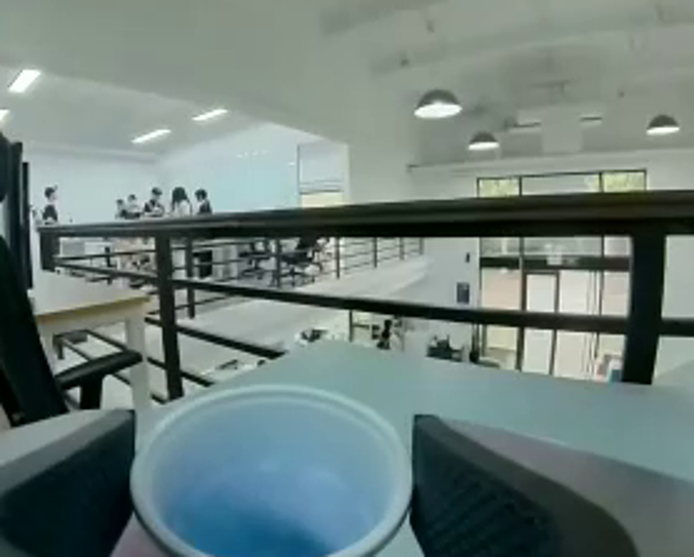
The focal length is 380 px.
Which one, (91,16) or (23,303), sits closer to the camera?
(23,303)

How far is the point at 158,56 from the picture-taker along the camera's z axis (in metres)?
2.644

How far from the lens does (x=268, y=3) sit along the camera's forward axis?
349.3cm

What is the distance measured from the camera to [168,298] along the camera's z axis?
50.54 inches

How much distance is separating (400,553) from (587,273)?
780.9 cm

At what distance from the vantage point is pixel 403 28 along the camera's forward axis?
4326mm

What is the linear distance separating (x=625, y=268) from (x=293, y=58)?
637.7cm

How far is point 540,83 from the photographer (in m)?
5.147

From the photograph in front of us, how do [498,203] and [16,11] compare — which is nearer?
[498,203]

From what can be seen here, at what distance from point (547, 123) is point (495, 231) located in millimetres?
5790

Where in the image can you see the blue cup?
(268, 520)

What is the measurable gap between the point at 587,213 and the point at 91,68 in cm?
317.3

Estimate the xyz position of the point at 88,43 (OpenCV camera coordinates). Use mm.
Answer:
(-1908, -1775, 2105)

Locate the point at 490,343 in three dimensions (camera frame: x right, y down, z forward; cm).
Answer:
(282.2, 128.5, 741.5)

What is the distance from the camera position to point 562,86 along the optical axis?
5.020 m

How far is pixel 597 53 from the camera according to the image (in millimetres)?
4461

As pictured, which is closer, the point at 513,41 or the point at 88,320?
the point at 88,320

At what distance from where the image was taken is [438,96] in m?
3.781
